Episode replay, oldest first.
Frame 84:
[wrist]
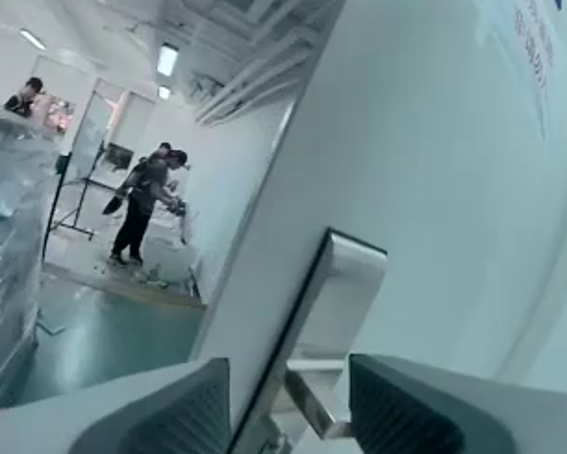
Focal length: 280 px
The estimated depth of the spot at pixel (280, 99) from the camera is 2556 millimeters.
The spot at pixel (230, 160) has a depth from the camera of 3045 millimeters.
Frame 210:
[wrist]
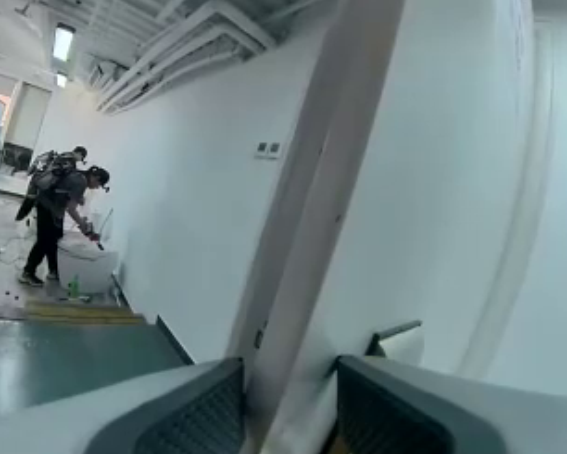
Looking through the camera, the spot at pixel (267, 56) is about 1660 millimeters away.
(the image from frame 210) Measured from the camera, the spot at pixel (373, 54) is 91 millimeters away.
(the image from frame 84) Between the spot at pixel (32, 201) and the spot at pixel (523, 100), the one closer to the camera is the spot at pixel (523, 100).
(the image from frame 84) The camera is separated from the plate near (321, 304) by 201 millimeters.
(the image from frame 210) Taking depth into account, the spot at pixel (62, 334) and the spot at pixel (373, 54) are 2187 millimeters apart.
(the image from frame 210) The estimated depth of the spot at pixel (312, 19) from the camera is 1472 millimeters.
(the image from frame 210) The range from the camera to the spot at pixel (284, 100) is 1503 millimeters.
